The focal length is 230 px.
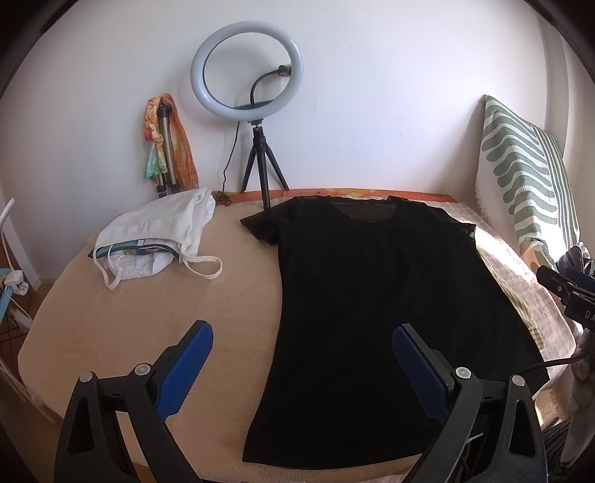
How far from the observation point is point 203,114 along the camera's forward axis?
0.483m

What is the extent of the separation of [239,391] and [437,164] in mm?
778

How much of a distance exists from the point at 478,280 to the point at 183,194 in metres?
0.616

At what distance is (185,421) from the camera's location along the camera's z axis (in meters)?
0.170

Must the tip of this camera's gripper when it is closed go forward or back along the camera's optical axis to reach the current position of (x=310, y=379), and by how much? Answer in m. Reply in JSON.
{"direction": "forward", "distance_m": 0.085}

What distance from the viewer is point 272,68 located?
0.420 metres

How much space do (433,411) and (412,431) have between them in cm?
16.3

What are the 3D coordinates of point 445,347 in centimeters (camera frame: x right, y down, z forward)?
(18.2, 11.4, 22.8)

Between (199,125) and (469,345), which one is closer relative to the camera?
(469,345)

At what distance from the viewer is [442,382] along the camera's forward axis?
6.2cm

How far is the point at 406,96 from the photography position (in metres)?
0.468

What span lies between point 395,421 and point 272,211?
0.450 metres

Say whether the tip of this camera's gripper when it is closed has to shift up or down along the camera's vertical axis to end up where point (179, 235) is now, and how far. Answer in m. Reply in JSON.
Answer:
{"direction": "up", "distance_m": 0.071}

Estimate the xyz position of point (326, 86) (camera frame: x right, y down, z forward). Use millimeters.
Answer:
(66, -432, 462)

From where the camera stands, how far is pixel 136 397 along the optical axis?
51 millimetres

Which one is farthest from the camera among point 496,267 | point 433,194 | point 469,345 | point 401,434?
point 433,194

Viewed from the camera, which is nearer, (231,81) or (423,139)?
(231,81)

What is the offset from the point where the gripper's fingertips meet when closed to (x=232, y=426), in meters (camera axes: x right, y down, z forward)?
(-0.068, 0.134, 0.043)

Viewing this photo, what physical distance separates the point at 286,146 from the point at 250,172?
0.123 metres

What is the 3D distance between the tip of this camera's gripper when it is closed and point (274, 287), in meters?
0.204

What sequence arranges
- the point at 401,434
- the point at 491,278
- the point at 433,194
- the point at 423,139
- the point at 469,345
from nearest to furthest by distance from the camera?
the point at 401,434 < the point at 469,345 < the point at 491,278 < the point at 423,139 < the point at 433,194

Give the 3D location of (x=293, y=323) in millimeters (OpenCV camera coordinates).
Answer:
(-8, 83, 274)

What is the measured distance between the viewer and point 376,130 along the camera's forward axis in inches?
21.24

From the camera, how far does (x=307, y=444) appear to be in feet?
0.520

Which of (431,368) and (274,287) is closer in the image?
(431,368)

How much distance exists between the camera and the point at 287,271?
34.6cm

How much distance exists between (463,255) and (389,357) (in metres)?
0.276
